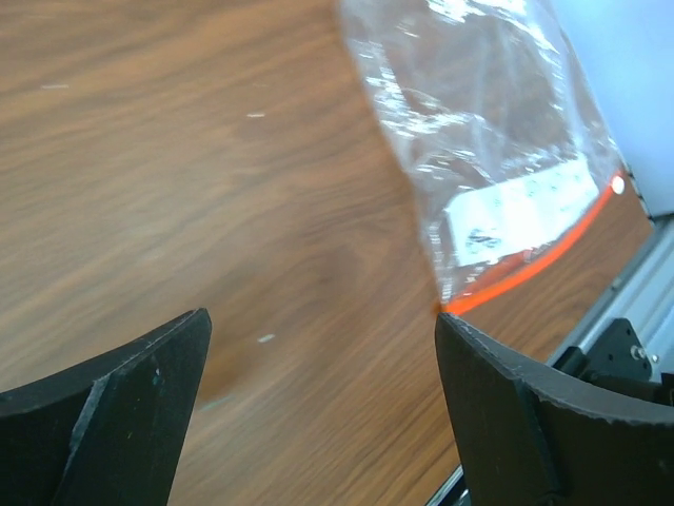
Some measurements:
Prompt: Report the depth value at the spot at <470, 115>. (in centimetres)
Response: approx. 35.0 cm

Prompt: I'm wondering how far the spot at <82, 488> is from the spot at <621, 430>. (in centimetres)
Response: approx. 9.0 cm

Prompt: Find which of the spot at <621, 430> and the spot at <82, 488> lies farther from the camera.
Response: the spot at <82, 488>

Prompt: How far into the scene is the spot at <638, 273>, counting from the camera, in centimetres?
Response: approx. 43.9 cm

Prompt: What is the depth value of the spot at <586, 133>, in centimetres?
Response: approx. 42.2 cm

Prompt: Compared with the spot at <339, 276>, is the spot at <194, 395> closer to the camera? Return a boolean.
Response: true

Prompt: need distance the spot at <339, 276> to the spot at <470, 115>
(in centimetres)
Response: approx. 19.0 cm

